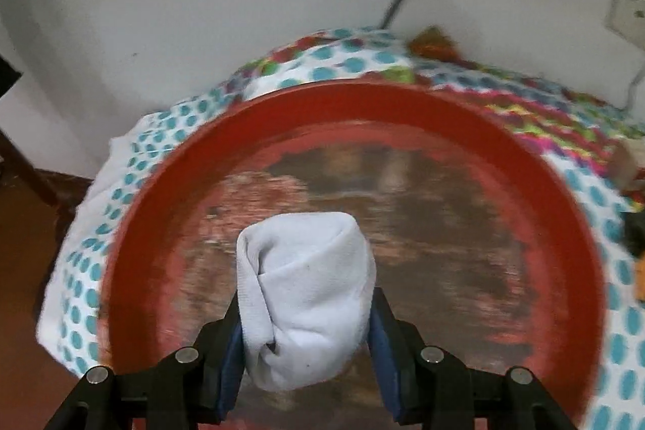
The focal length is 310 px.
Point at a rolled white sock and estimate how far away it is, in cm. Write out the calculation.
Position in the image: (306, 298)
Edges: (239, 308), (372, 292)
Size in pixels = √((372 - 239)² + (308 - 292)²) = 134 px
Physical size ≈ 4.5 cm
Distance from the camera = focal length × physical size / size in pixels = 310 × 4.5 / 134 = 10.4 cm
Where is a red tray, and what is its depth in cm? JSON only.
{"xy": [564, 227], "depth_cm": 16.6}
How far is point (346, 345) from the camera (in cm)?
9.7
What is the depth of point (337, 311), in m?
0.096
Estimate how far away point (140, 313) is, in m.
0.177
